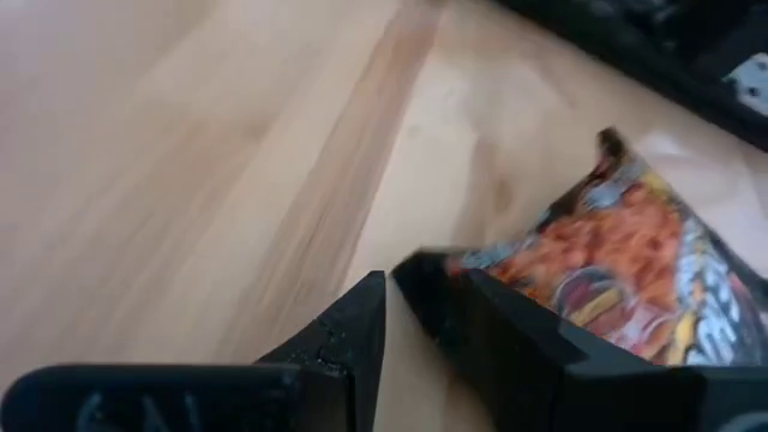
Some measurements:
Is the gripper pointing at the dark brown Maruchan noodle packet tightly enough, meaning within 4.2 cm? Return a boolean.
False
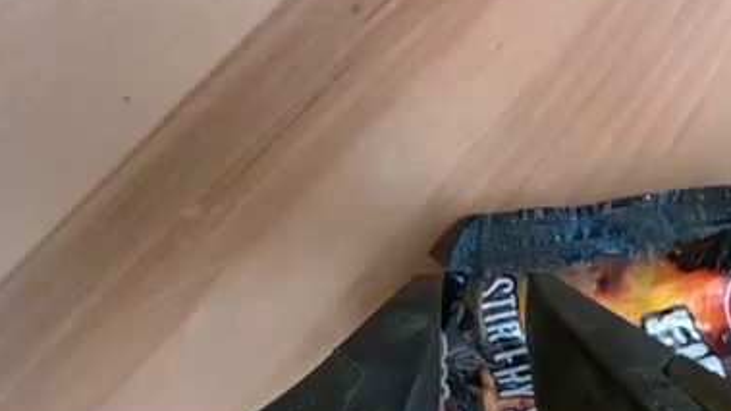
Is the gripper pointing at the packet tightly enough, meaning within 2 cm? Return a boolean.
False
